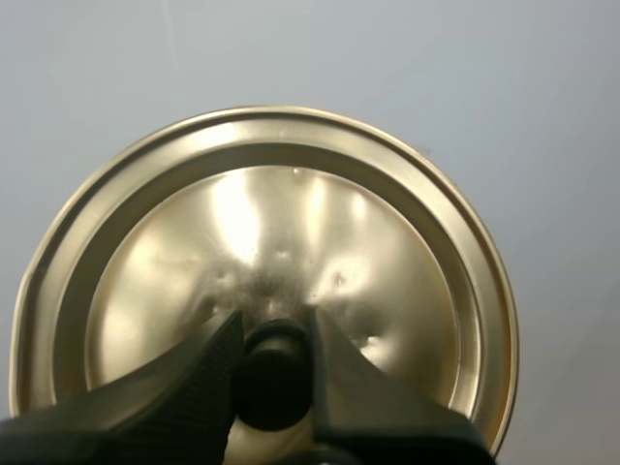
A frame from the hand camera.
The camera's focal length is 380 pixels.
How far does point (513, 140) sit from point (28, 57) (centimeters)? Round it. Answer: 38 centimetres
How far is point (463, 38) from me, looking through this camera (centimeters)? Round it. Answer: 29 centimetres
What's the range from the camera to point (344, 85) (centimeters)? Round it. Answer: 29 centimetres
